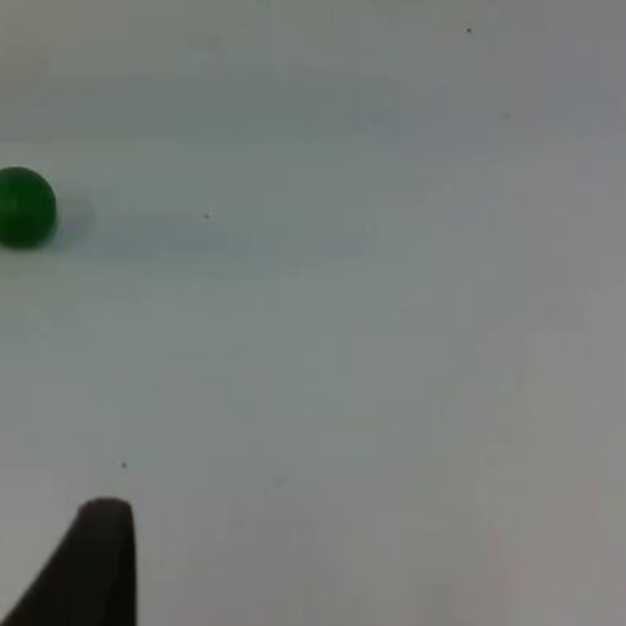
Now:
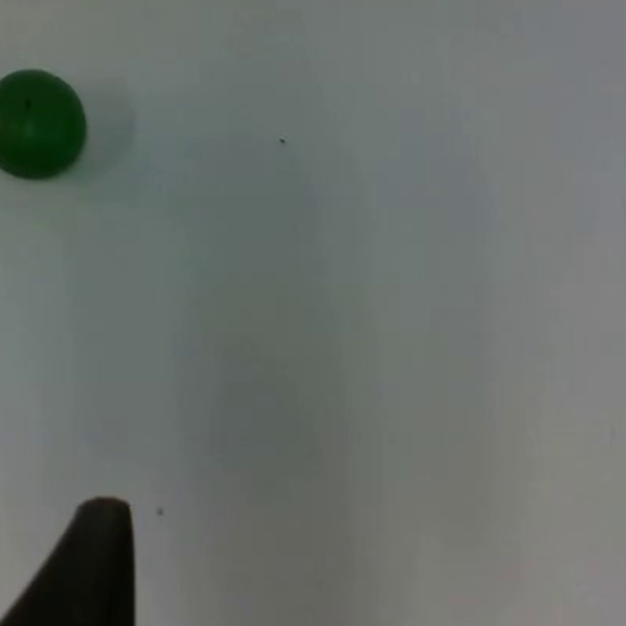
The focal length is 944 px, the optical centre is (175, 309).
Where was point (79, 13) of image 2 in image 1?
[53, 150]
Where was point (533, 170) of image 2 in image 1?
[401, 218]
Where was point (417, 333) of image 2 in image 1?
[323, 327]
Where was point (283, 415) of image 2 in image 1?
[221, 390]
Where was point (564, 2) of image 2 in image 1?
[412, 119]
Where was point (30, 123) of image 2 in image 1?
[14, 197]
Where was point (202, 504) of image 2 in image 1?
[159, 456]
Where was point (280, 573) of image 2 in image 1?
[226, 501]
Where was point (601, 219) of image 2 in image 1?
[458, 245]
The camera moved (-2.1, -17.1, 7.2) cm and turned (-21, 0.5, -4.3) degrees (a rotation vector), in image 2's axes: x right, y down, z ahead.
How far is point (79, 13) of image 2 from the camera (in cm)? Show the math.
Same point in image 1: (53, 150)
Lens distortion: small
Without the rotation = (53, 150) rotated by (21, -0.5, 4.3) degrees = (54, -260)
Parallax in y = -260 − 13 = -273 px
Pixels from centre = -260 − 309 = -569 px
Depth = (focal length × move down − pixels from centre × move ahead) ÷ parallax = (944 × (-17.1) − (-569) × 7.2) ÷ (-273) = (-16142.4 − (-4096.8)) ÷ (-273) = -12045.6 ÷ (-273) = 44.1 cm
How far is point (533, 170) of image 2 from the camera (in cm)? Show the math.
Same point in image 1: (401, 218)
Lens distortion: small
Without the rotation = (401, 218) rotated by (21, -0.5, 4.3) degrees = (437, -141)
Parallax in y = -141 − 170 = -311 px
Pixels from centre = -141 − 309 = -450 px
Depth = (focal length × move down − pixels from centre × move ahead) ÷ parallax = (944 × (-17.1) − (-450) × 7.2) ÷ (-311) = (-16142.4 − (-3240)) ÷ (-311) = -12902.4 ÷ (-311) = 41.5 cm
